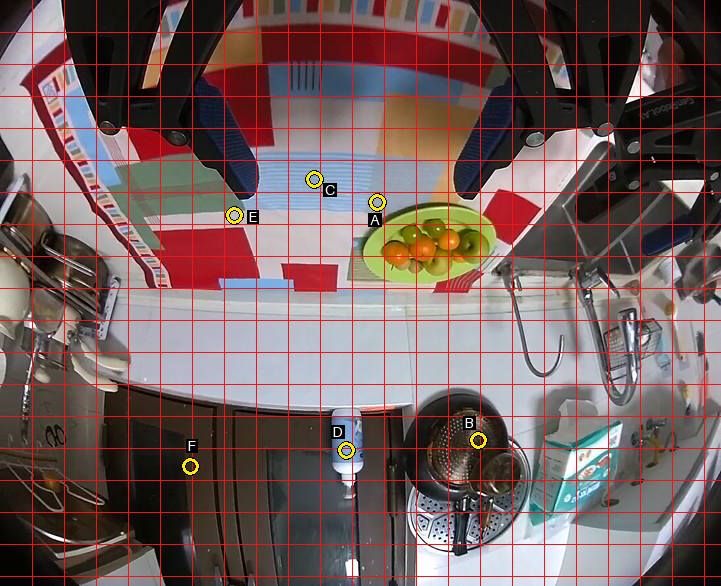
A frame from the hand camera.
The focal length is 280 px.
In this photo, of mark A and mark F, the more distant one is mark F.
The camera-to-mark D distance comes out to four hundred forty-nine millimetres.
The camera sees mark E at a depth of three hundred seventy-two millimetres.
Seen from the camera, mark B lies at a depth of four hundred twenty-four millimetres.
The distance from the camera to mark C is three hundred twenty-four millimetres.
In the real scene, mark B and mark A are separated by four hundred sixty-one millimetres, point to point.
